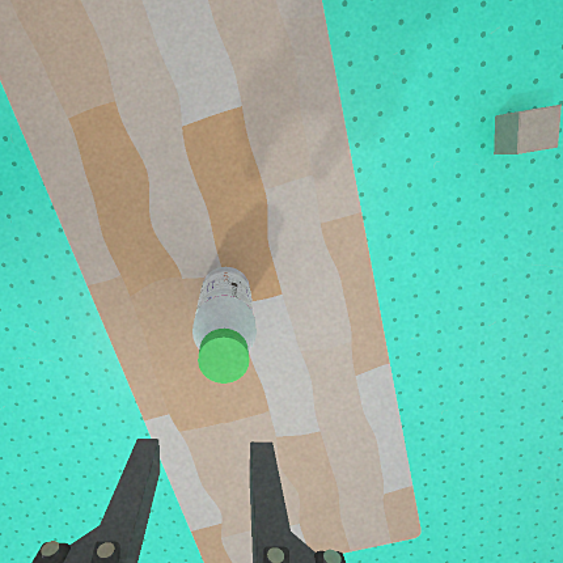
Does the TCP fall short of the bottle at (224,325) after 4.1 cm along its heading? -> Yes
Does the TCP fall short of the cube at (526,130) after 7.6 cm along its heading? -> Yes
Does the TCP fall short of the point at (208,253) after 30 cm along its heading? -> No
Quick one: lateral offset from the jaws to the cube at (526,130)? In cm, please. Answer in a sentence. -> Lining my fingers up with the cube at (526,130) takes a sideways move of 22.3 cm right.
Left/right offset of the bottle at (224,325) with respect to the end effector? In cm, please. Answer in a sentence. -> The horizontal offset in the image from the tool tip to the bottle at (224,325) is 0.5 cm right.
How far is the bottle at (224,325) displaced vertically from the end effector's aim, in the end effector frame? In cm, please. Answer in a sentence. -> According to the wrist camera, the bottle at (224,325) sits relative to the claw's center line at 1.5 cm up.
